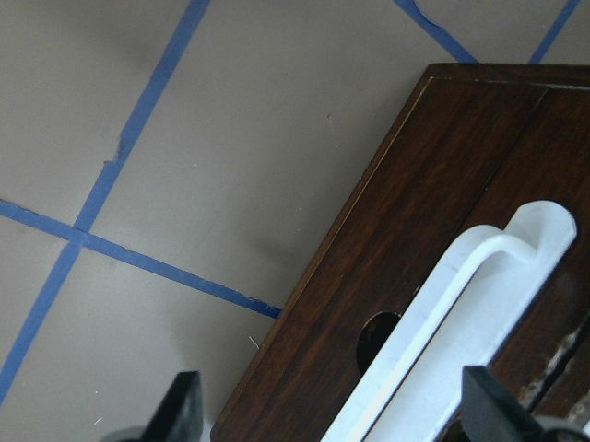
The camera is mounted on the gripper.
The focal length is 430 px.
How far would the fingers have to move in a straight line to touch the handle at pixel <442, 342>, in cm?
roughly 6.6 centimeters
